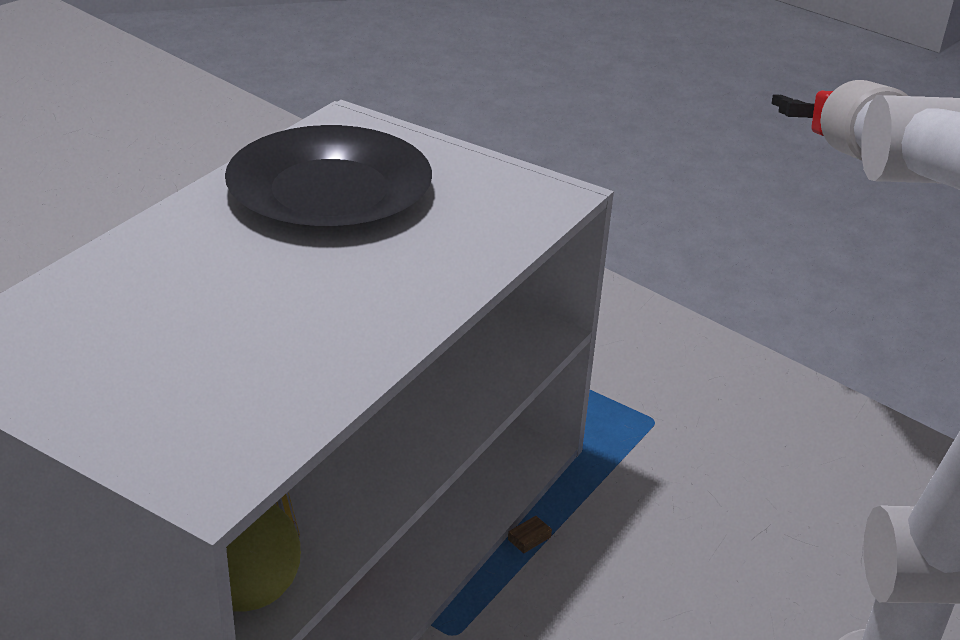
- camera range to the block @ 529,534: 109 cm
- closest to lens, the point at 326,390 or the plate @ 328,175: the point at 326,390
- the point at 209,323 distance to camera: 86 cm
